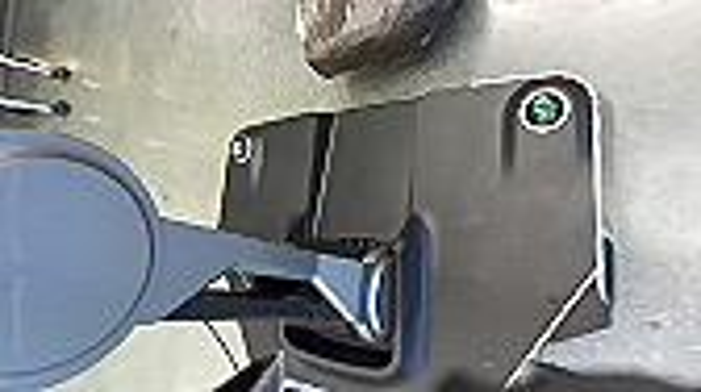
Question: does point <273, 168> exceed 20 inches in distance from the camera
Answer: Yes.

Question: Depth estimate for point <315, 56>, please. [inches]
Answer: 30.7

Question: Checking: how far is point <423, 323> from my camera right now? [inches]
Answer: 19.0

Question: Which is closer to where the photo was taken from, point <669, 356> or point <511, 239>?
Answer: point <511, 239>

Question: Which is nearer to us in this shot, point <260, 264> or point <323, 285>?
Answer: point <260, 264>

